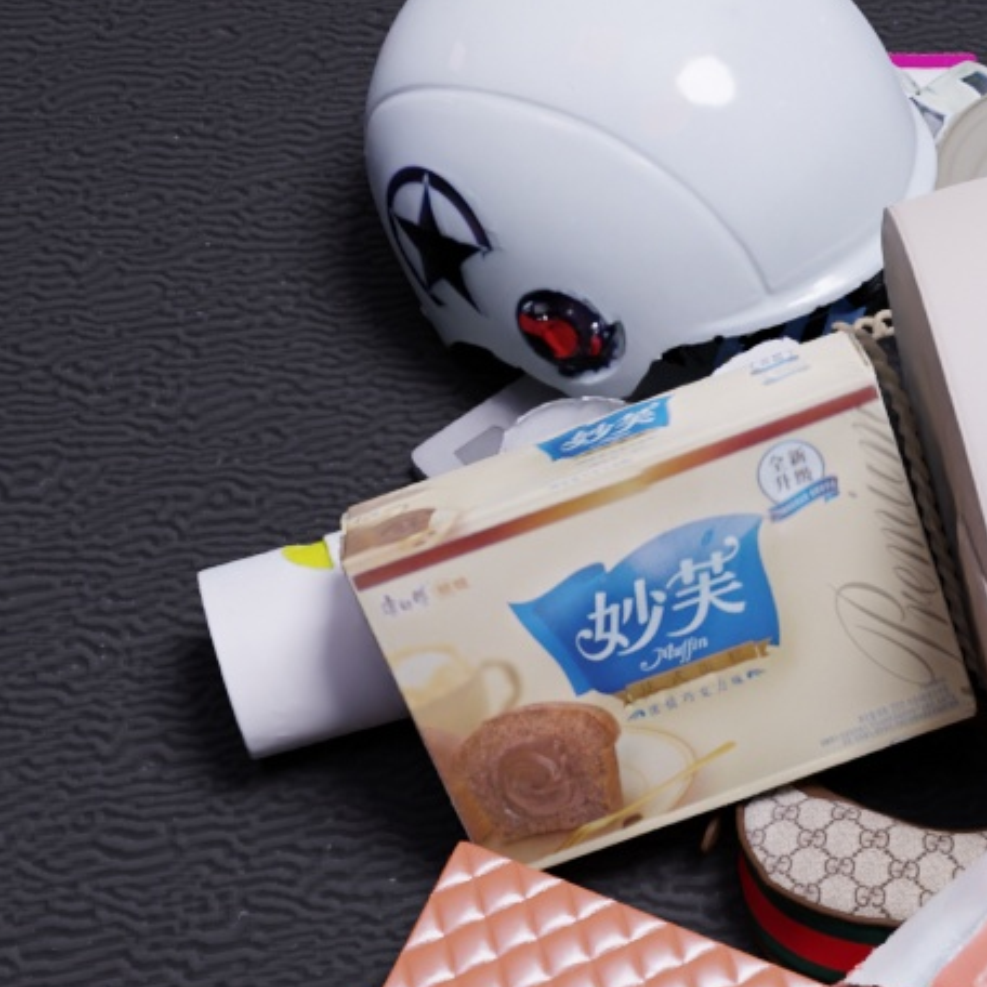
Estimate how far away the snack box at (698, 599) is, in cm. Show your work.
Edge pixels: (404, 700), (919, 511)
Actual span ≈ 21.0 cm
Span in pixels = √((919 − 404)² + (700 − 511)²) = 549 px
Focal length ≈ 1990 px
Depth = focal length × actual span ÷ span in pixels = 1990 × 21.0 ÷ 549 = 76.1 cm
